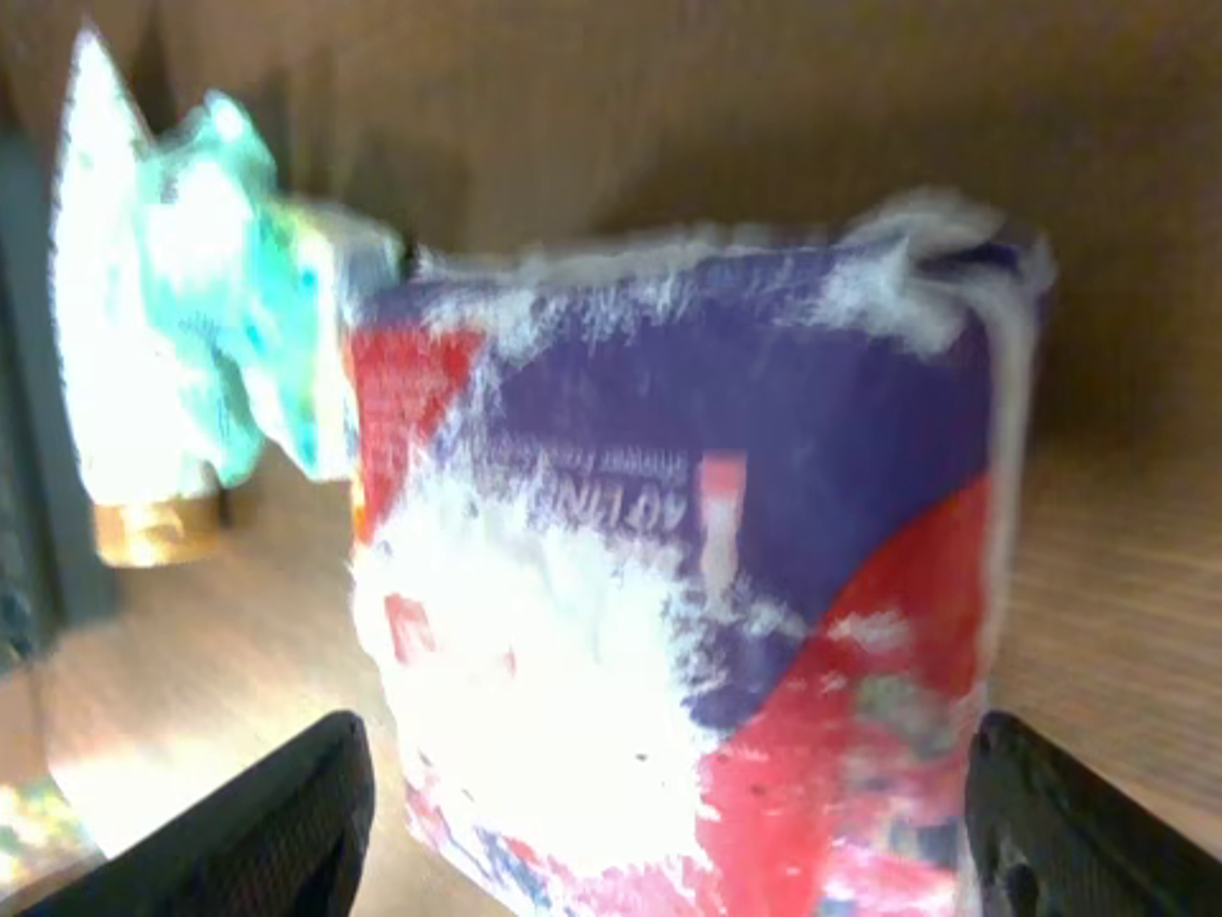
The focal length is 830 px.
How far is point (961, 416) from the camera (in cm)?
9.0
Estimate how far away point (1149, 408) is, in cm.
12.0
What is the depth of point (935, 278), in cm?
9.0
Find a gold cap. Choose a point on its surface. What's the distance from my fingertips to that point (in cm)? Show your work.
Where the fingertips would meet: at (655, 759), depth ≈ 9.5 cm
Gold cap: at (151, 533), depth ≈ 34.8 cm
Forward = object depth − fingertip depth = 34.8 − 9.5 = 25.3 cm
Right of the fingertips ≈ -21.4 cm
Down from the fingertips ≈ -0.2 cm
Total distance = √(forward² + right² + down²) = √(25.3² + (-21.4)² + (-0.2)²) = 33.1 cm
